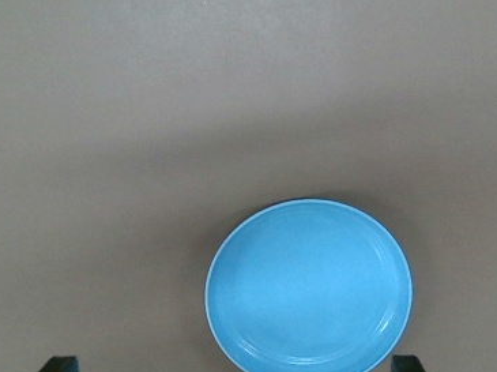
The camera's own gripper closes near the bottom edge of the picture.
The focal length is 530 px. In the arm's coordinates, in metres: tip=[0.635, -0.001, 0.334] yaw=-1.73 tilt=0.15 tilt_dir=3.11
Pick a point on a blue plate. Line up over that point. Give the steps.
Blue plate: pixel (308, 295)
Spot straight below the gripper: (251, 149)
Offset right in the picture: about 0.052 m
Offset up in the picture: about -0.147 m
Picture right, in the arm's axes = (cos(yaw), sin(yaw)) = (cos(-1.73), sin(-1.73)) = (-0.159, -0.987)
Picture up, in the arm's axes = (-sin(yaw), cos(yaw)) = (0.987, -0.159)
Move = offset right * picture right + offset up * picture up = 0.052 * (-0.159, -0.987) + (-0.147) * (0.987, -0.159) = (-0.153, -0.028) m
Target = tip + move = (0.635, -0.001) + (-0.153, -0.028) = (0.482, -0.029) m
Distance to move = sqrt((-0.153)^2 + (-0.028)^2) = 0.156 m
Lined up already (within 0.02 m)? 0.156 >= 0.02, so no
